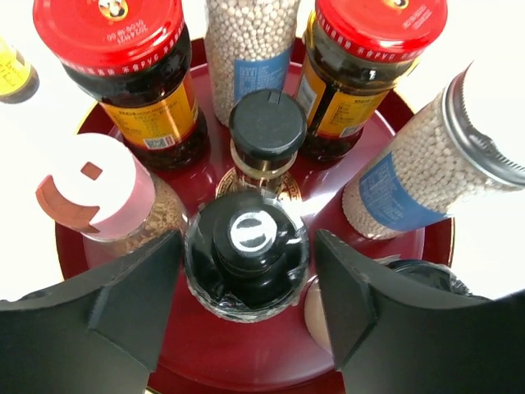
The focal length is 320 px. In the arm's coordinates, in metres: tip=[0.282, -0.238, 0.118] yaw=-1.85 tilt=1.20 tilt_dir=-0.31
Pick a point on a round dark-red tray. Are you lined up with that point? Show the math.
Round dark-red tray: pixel (212, 355)
Spot straight below the gripper: (246, 237)
Offset right in the image ≈ -0.018 m
Offset up in the image ≈ -0.063 m
Image right, in the arm's axes = (cos(yaw), sin(yaw)) = (cos(-1.85), sin(-1.85)) = (-0.276, -0.961)
Image up, in the arm's axes = (-sin(yaw), cos(yaw)) = (0.961, -0.276)
Move = offset right × image right + offset up × image up = -0.018 × (-0.276, -0.961) + (-0.063) × (0.961, -0.276) = (-0.056, 0.035) m
Target = tip + move = (0.282, -0.238) + (-0.056, 0.035) = (0.226, -0.203) m
Distance to move = √((-0.056)² + 0.035²) = 0.066 m
Lined up (within 0.02 m)? 0.066 ≥ 0.02, so no
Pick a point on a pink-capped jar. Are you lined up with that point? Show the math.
Pink-capped jar: pixel (99, 192)
Spot straight below the gripper: (246, 237)
Offset right in the image ≈ -0.068 m
Offset up in the image ≈ 0.018 m
Image right, in the arm's axes = (cos(yaw), sin(yaw)) = (cos(-1.85), sin(-1.85)) = (-0.276, -0.961)
Image up, in the arm's axes = (-sin(yaw), cos(yaw)) = (0.961, -0.276)
Move = offset right × image right + offset up × image up = -0.068 × (-0.276, -0.961) + 0.018 × (0.961, -0.276) = (0.036, 0.060) m
Target = tip + move = (0.282, -0.238) + (0.036, 0.060) = (0.318, -0.178) m
Distance to move = √(0.036² + 0.060²) = 0.070 m
Lined up (within 0.02 m)? 0.070 ≥ 0.02, so no
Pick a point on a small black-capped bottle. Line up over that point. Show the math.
Small black-capped bottle: pixel (247, 258)
Spot straight below the gripper: (246, 237)
Offset right in the image ≈ -0.001 m
Offset up in the image ≈ -0.015 m
Image right, in the arm's axes = (cos(yaw), sin(yaw)) = (cos(-1.85), sin(-1.85)) = (-0.276, -0.961)
Image up, in the arm's axes = (-sin(yaw), cos(yaw)) = (0.961, -0.276)
Move = offset right × image right + offset up × image up = -0.001 × (-0.276, -0.961) + (-0.015) × (0.961, -0.276) = (-0.014, 0.005) m
Target = tip + move = (0.282, -0.238) + (-0.014, 0.005) = (0.268, -0.233) m
Distance to move = √((-0.014)² + 0.005²) = 0.015 m
Lined up before the move (within 0.02 m)? 0.015 < 0.02, so yes
